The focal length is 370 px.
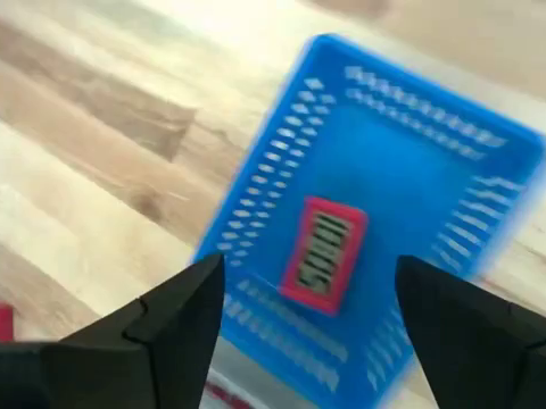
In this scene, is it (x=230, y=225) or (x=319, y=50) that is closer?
(x=319, y=50)

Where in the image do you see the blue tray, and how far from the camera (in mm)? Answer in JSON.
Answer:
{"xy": [412, 205], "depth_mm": 211}

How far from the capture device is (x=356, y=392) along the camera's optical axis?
18.0 centimetres

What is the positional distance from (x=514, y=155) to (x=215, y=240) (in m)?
0.144

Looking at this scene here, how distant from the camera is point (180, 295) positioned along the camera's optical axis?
0.076 metres

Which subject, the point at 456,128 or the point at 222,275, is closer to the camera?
the point at 222,275

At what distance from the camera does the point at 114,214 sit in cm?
27.6

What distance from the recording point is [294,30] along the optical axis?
232 mm

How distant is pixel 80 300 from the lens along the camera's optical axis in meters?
0.288

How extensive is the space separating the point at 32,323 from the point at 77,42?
0.752 ft

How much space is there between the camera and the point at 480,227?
162 millimetres

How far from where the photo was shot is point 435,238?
20.5 cm

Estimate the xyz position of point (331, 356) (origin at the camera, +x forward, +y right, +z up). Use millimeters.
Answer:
(203, 33, -84)

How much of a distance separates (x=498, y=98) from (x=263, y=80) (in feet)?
0.452

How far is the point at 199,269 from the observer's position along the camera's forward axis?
92mm

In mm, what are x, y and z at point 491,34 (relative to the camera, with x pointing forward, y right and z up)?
(200, 120, 93)

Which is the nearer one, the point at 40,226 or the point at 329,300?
the point at 329,300

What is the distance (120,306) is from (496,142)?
0.868ft
